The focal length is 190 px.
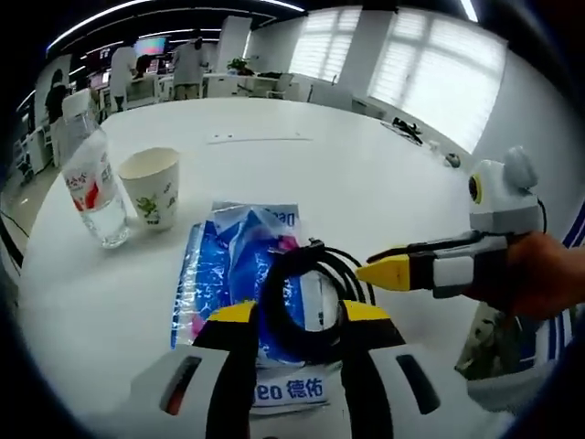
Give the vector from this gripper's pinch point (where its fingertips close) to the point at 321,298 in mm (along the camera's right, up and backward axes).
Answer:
(24, -27, -50)

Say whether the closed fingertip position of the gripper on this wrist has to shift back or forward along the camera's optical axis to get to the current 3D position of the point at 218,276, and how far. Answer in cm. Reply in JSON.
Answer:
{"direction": "forward", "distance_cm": 2.2}

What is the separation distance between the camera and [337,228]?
0.268 metres

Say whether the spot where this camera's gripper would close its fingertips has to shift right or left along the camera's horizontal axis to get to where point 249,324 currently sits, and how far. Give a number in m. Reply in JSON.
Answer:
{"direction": "left", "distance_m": 0.022}

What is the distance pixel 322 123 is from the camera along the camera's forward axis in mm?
706

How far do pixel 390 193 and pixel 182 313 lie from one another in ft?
1.398

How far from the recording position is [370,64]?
214.5 cm

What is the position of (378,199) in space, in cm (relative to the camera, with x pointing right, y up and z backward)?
(15.8, 3.6, -35.9)

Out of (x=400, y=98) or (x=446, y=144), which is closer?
(x=446, y=144)

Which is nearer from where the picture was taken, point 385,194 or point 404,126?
point 385,194

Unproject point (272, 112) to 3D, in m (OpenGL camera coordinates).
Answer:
(-0.104, 0.420, -0.684)

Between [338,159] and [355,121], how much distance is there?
700 mm

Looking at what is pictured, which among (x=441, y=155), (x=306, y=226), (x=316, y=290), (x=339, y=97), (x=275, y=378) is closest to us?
(x=275, y=378)

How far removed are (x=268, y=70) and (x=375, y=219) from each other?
580.9 cm

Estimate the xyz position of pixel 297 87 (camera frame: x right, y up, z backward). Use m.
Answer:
(-0.027, 2.344, -2.916)

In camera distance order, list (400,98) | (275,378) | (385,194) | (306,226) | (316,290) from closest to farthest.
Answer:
(275,378) < (316,290) < (306,226) < (385,194) < (400,98)

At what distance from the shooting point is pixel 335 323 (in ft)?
0.525

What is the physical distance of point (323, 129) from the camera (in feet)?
2.093

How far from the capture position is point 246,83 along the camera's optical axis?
2779 mm

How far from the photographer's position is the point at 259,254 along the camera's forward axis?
0.180m

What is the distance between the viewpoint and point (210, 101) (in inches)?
27.29

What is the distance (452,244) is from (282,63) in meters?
5.383

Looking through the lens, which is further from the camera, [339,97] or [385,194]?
[339,97]

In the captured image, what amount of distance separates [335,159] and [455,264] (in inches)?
15.31

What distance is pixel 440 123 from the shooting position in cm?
169.4

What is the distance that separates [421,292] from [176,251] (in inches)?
12.29

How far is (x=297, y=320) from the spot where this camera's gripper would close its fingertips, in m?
0.047
